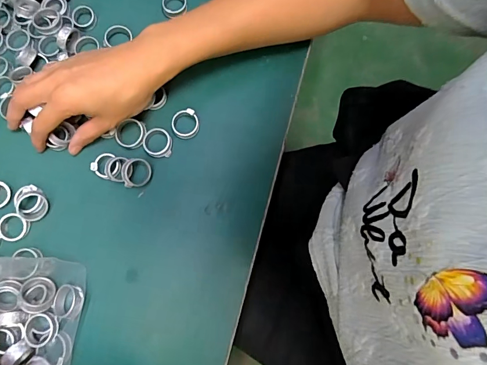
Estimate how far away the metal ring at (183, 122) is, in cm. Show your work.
Edge pixels: (187, 108), (187, 139)
Physical span ≈ 3.0 cm
Span in pixels = 139 - 108 = 31 px
Focal length ≈ 350 px
Distance = focal length * physical span / span in pixels = 350 * 3.0 / 31 = 33.9 cm
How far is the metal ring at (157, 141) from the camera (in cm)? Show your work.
Edge pixels: (157, 128), (157, 158)
Physical span ≈ 2.8 cm
Span in pixels = 158 - 128 = 30 px
Distance = focal length * physical span / span in pixels = 350 * 2.8 / 30 = 32.7 cm
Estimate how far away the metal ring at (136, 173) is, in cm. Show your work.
Edge pixels: (121, 173), (152, 173)
Physical span ≈ 2.9 cm
Span in pixels = 152 - 121 = 31 px
Distance = focal length * physical span / span in pixels = 350 * 2.9 / 31 = 32.7 cm
